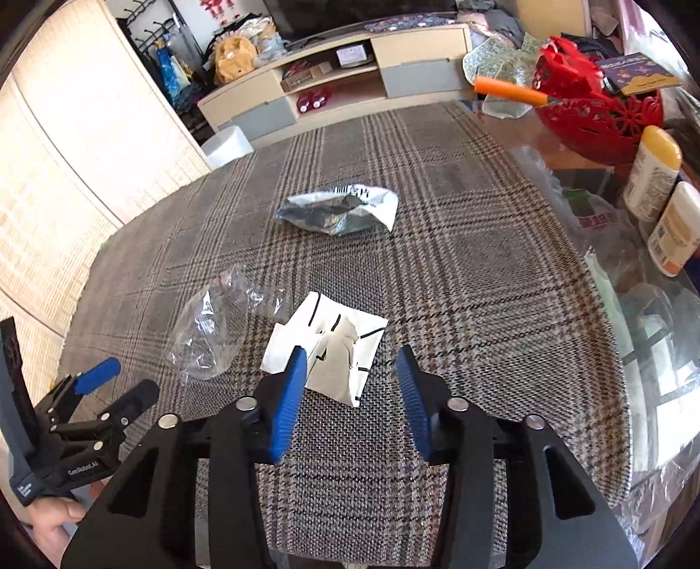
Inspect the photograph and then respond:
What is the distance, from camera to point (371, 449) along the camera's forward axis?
0.142m

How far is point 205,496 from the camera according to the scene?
14.5 centimetres

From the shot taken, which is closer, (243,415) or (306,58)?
(243,415)

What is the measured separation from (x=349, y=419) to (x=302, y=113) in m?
1.553

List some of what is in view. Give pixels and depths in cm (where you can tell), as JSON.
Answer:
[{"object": "folded white paper", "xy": [332, 346], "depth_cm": 16.1}, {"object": "red basket", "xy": [599, 117]}, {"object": "wicker screen", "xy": [66, 175]}, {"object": "clear plastic bag", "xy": [210, 333]}, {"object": "crumpled silver wrapper", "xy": [341, 209], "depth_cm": 21.0}]

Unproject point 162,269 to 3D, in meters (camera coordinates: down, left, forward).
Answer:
(-0.027, 0.269, 0.320)

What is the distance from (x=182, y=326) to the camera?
0.666 ft

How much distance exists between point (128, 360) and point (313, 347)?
0.936 feet

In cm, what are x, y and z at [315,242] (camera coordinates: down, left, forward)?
(-4.2, 3.2, 24.7)

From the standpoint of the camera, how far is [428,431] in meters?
0.068

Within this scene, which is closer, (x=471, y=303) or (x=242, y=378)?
(x=471, y=303)

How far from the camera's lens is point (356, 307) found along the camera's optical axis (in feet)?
0.649

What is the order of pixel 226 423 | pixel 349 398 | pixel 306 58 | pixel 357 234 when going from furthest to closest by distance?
pixel 306 58, pixel 357 234, pixel 349 398, pixel 226 423

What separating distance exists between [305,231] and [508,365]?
21.1 cm

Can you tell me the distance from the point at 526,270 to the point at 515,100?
217mm

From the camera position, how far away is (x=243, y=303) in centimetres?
23.1

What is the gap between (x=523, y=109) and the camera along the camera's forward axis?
820mm

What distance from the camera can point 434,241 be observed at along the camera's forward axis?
0.679 feet
